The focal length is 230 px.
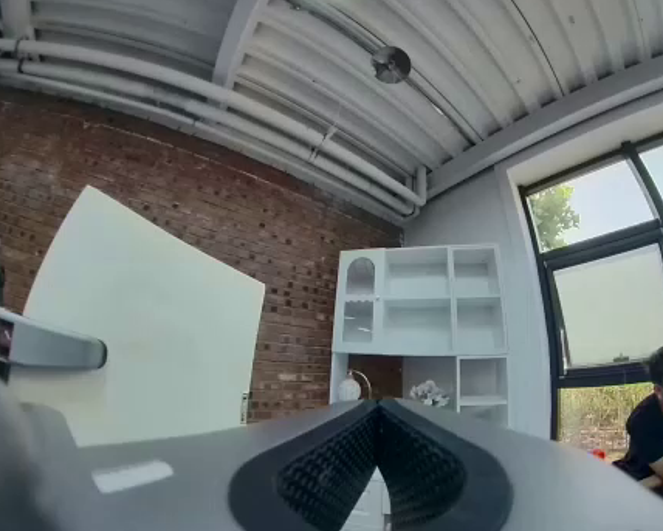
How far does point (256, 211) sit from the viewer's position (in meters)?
1.560

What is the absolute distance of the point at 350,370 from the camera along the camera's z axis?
4.764ft

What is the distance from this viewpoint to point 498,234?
1336 millimetres

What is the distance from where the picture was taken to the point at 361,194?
188.2cm

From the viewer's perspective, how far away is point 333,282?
5.566ft

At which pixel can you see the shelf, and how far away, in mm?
[423,302], 1268 mm

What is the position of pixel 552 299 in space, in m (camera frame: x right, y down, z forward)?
(1.405, 0.200, 1.076)

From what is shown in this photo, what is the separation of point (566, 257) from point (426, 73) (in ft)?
4.951

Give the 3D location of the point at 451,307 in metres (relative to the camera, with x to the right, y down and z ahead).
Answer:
(0.633, 0.220, 1.113)

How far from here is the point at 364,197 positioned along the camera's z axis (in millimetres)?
1898

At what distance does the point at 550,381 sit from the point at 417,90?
6.880 ft

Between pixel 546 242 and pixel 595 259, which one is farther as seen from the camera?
pixel 546 242

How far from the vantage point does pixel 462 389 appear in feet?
3.943

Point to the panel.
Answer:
[143,319]

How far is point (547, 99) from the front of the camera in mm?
1008

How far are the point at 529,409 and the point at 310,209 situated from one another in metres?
1.950

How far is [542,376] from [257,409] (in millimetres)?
1608

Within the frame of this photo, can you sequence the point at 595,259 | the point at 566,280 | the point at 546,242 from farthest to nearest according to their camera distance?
the point at 546,242, the point at 566,280, the point at 595,259
